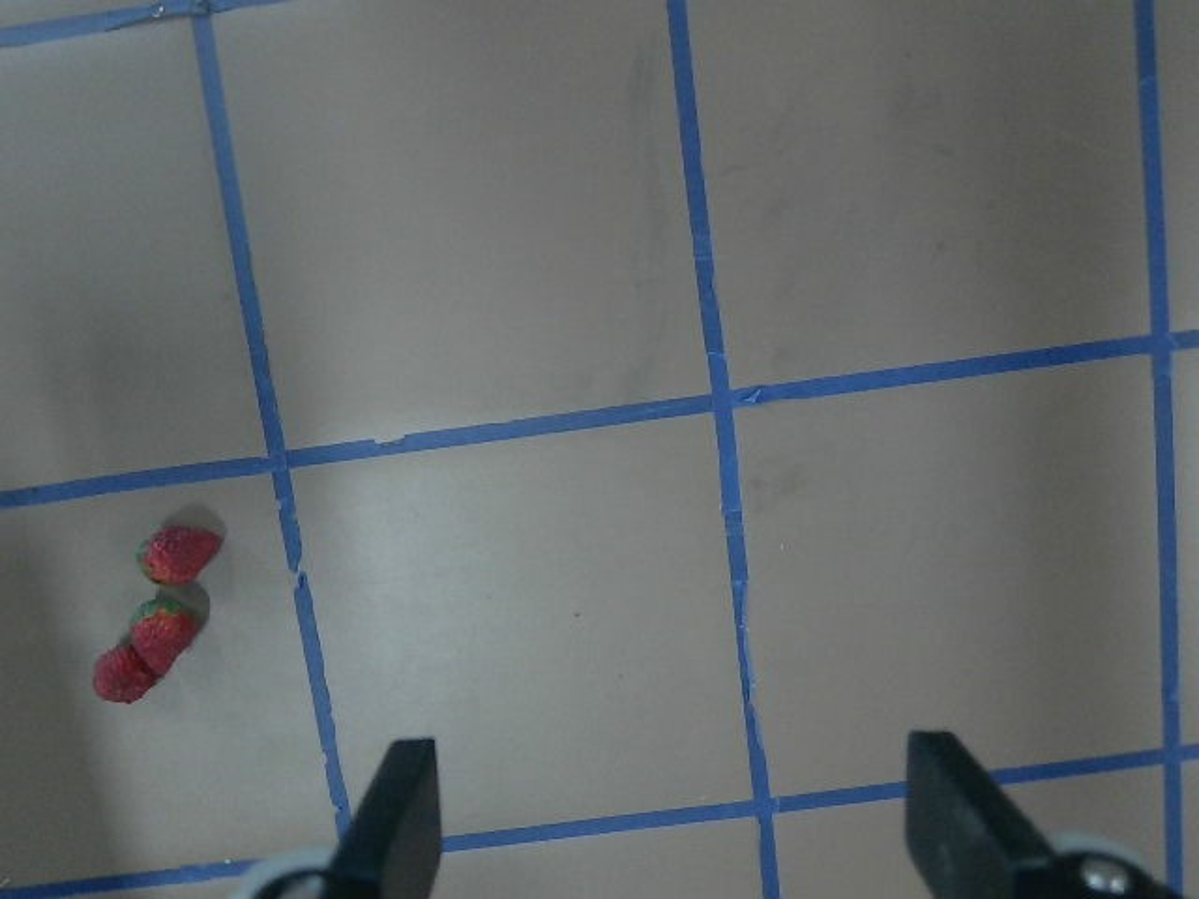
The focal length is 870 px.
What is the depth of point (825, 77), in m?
0.445
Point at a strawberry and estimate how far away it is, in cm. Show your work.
Location: (173, 557)
Edge pixels: (179, 527), (179, 583)
Span in pixels = 583 − 527 = 56 px
Actual span ≈ 3.0 cm
Distance = focal length × actual span / span in pixels = 870 × 3.0 / 56 = 46.6 cm
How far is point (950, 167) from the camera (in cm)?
45.1
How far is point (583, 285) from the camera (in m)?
0.461
